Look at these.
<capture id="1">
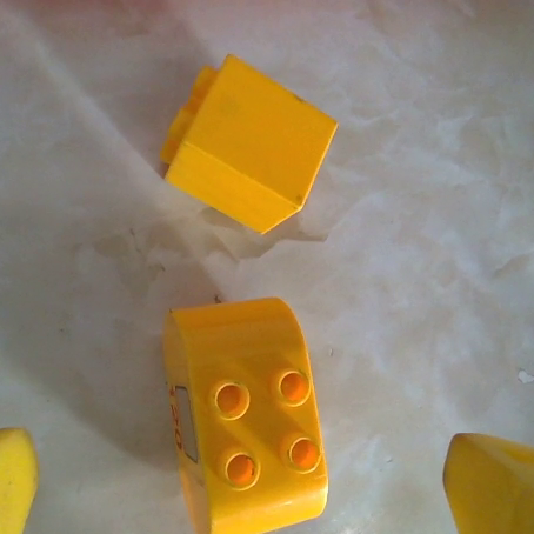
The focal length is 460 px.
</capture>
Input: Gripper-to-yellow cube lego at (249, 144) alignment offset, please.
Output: 0.1 inches to the right, 2.0 inches up
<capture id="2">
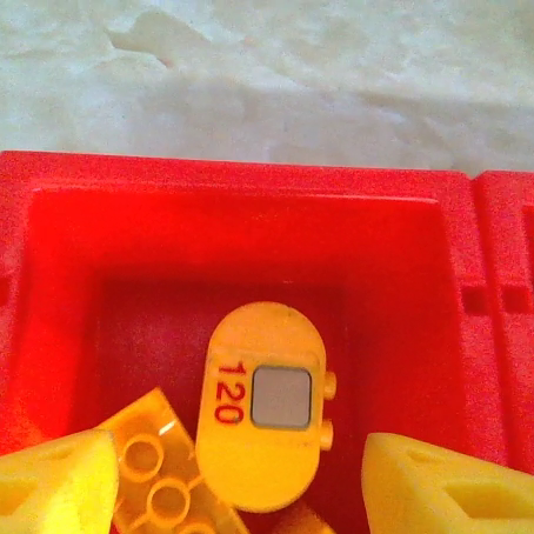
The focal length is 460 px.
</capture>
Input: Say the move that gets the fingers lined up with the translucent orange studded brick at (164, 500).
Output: 0.9 inches to the left, 2.0 inches down
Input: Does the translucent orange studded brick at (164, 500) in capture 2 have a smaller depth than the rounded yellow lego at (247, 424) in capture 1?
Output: no
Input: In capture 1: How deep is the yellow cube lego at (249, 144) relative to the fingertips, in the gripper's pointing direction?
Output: about 2.5 inches
